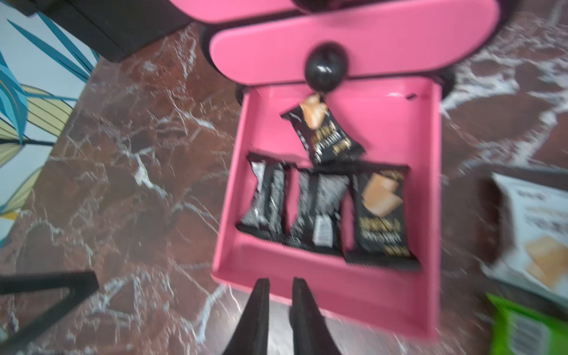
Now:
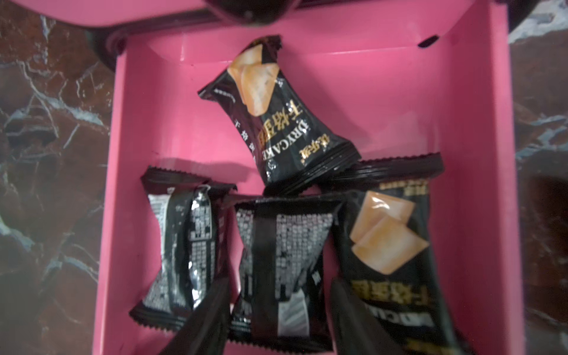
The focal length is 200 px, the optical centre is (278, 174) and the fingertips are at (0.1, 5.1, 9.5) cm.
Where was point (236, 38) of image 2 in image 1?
[304, 89]
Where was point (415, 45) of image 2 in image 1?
[404, 98]
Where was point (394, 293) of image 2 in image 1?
[382, 225]
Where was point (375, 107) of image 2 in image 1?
[377, 130]
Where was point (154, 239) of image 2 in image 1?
[248, 189]
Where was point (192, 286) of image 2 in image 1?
[271, 212]
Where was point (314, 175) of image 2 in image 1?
[341, 160]
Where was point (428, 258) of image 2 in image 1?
[402, 210]
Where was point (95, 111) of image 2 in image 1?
[211, 121]
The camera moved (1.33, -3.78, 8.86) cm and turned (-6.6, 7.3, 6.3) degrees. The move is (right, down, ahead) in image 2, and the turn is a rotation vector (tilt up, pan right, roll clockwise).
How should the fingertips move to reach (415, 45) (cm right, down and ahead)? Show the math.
Match in image 1: (404, 98)
Lens distortion: small
Without the rotation = (404, 98) rotated by (6.6, -7.3, -6.3) degrees = (367, 64)
Shift in x = 367 − 415 = -48 px
Pixels from centre = 367 − 278 = 89 px
Depth = (focal length × move right − pixels from centre × move ahead) ÷ shift = (200 × 1.33 − 89 × 8.86) ÷ (-48) = (266 − 788.54) ÷ (-48) = -522.54 ÷ (-48) = 10.9 cm
Right of the camera ≈ 7.5 cm
Down from the camera ≈ -6.6 cm
From the fingertips = (right, down, depth) − fingertips = (7.5, -6.6, 10.9) − (0.1, 5.1, 9.5) = (7.4, -11.7, 1.4) cm
Is that point where the fingertips would close? no
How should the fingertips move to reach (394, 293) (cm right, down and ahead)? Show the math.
Match in image 1: (382, 225)
Lens distortion: small
Without the rotation = (382, 225) rotated by (6.6, -7.3, -6.3) degrees = (353, 190)
Shift in y = 190 − 293 = -103 px
Pixels from centre = 190 − 174 = 16 px
Depth = (focal length × move down − pixels from centre × move ahead) ÷ shift = (200 × (-3.78) − 16 × 8.86) ÷ (-103) = (-756 − 141.76) ÷ (-103) = -897.76 ÷ (-103) = 8.7 cm
Right of the camera ≈ 5.1 cm
Down from the camera ≈ 4.9 cm
From the fingertips = (right, down, depth) − fingertips = (5.1, 4.9, 8.7) − (0.1, 5.1, 9.5) = (5.0, -0.2, -0.8) cm
Is that point where the fingertips would close? maybe
